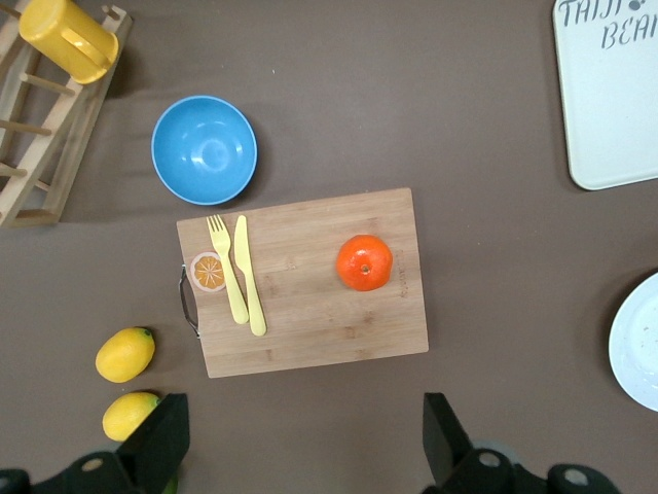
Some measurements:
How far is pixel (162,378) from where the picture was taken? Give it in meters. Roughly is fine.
Approximately 0.61 meters
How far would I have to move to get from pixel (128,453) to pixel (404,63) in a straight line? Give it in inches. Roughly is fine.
Approximately 21 inches
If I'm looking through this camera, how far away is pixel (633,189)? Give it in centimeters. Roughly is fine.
Approximately 55 centimeters
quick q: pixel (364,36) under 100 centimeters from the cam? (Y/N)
Y
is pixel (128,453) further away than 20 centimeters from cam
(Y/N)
N
